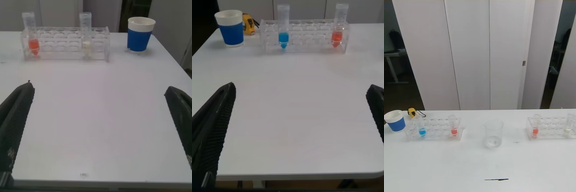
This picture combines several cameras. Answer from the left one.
the white tube at pixel column 86, row 35 distance from viewpoint (inches): 18.1
the red tube at pixel column 31, row 36 distance from viewpoint (inches): 17.8
pixel column 43, row 132 distance from viewpoint (inches): 11.3
pixel column 162, row 165 distance from viewpoint (inches): 10.0
